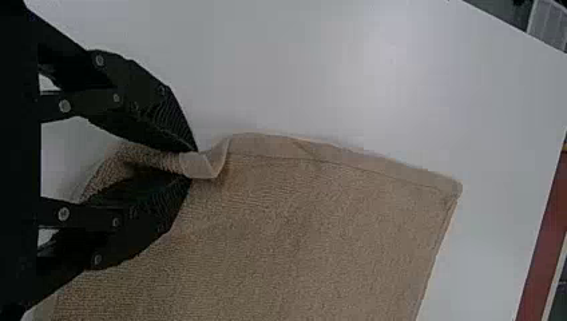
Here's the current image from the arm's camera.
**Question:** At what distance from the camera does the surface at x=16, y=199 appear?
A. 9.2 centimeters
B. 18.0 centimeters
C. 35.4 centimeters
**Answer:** A

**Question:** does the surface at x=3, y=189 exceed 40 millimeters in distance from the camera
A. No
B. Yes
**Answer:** B

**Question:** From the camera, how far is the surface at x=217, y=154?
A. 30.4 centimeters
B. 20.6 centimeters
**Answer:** B

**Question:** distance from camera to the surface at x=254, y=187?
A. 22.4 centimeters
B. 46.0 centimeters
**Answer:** A

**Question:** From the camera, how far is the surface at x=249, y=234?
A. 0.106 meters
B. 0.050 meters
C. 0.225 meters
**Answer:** C

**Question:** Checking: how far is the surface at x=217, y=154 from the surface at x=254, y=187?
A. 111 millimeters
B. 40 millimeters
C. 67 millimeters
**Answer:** B

